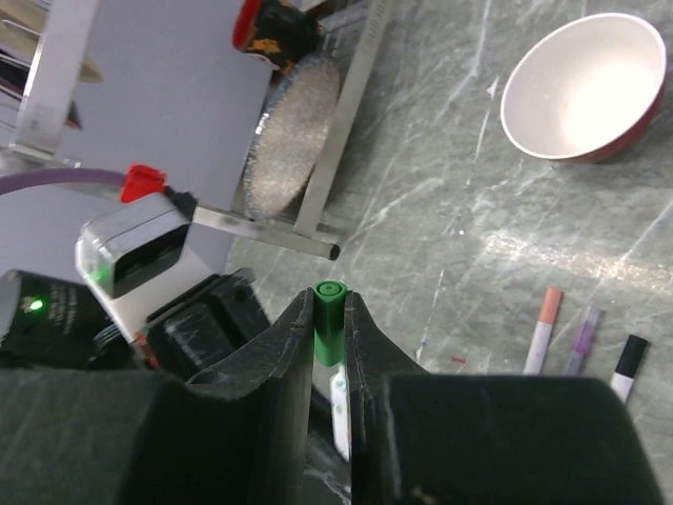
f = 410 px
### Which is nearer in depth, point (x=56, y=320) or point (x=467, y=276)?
point (x=56, y=320)

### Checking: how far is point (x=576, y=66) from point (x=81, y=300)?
about 16.2 inches

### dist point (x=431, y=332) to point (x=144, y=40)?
about 26.6 inches

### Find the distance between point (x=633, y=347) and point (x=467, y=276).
about 6.2 inches

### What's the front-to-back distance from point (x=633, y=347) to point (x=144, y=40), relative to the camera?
about 15.8 inches

